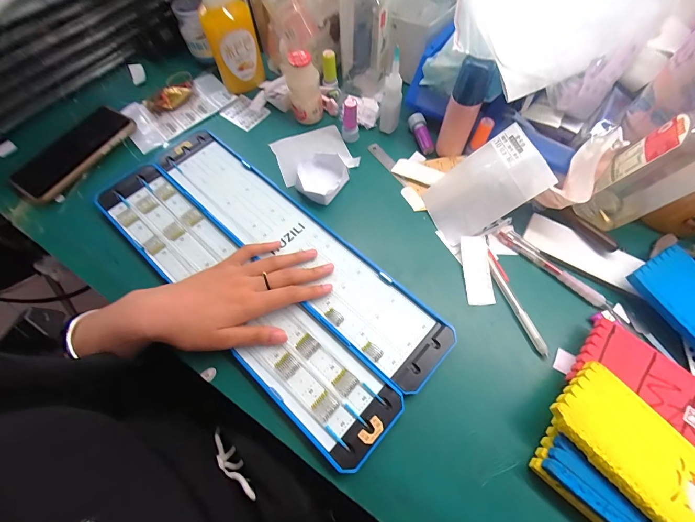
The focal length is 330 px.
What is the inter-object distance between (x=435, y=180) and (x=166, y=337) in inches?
14.07

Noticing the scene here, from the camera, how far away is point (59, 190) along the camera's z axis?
431mm

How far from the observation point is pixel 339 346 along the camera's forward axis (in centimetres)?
34.7

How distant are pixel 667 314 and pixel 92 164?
0.708 metres

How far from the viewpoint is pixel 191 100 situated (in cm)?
49.8

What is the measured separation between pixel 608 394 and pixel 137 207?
552mm

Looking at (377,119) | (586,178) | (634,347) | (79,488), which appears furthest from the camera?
(377,119)

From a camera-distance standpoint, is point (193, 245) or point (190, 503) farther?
point (193, 245)

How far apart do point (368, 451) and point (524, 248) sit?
28.7 cm

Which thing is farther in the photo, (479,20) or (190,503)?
(479,20)

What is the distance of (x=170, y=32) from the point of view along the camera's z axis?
21.42 inches

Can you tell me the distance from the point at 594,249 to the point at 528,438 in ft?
0.755

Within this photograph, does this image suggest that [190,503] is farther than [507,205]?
No

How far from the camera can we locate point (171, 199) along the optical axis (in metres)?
0.427

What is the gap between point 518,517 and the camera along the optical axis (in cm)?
28.7

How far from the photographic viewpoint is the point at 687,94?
0.316 metres

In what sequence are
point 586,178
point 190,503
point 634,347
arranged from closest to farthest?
1. point 190,503
2. point 634,347
3. point 586,178

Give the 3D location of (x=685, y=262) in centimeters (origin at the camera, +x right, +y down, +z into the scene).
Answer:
(37.3, 0.2, 36.2)

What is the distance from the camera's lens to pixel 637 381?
311 mm

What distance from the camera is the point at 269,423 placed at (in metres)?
0.321

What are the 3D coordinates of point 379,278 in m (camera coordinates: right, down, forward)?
(0.037, 0.020, 0.382)

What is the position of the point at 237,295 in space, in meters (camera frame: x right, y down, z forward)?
(-0.114, 0.036, 0.339)

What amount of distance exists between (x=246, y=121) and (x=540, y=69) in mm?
389
